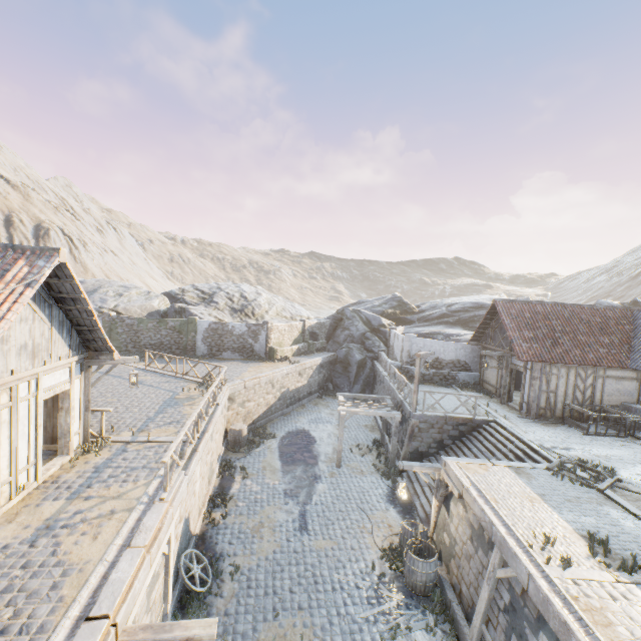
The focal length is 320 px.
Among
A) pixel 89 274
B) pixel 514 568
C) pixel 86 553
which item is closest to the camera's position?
pixel 86 553

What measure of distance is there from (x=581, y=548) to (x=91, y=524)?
1113 centimetres

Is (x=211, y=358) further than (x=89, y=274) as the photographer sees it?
No

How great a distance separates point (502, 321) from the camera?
1775 centimetres

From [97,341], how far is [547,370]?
19349mm

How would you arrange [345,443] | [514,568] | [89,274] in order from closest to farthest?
[514,568], [345,443], [89,274]

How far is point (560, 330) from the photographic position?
683 inches

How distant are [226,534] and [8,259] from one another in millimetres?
10606

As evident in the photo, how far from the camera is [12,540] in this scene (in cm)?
652

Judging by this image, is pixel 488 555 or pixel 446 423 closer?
pixel 488 555

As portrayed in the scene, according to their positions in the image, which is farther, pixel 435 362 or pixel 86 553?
pixel 435 362

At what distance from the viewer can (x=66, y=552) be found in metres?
6.32

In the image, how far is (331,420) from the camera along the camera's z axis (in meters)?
23.1

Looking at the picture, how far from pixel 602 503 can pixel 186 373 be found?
19269 mm

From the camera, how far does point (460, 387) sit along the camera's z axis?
71.7 ft

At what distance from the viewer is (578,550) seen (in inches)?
289

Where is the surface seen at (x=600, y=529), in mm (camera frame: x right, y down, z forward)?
(7090, 5289, 8117)

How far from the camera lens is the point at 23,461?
7.85 meters

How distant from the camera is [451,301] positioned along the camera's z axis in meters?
39.9

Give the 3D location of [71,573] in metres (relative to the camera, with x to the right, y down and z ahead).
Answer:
(-4.55, 4.63, 5.86)

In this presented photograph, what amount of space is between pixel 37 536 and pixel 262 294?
33.2 metres

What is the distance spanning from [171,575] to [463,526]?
8.19 meters

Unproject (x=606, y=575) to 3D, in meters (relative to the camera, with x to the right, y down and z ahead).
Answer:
(5.91, 5.27, 6.62)
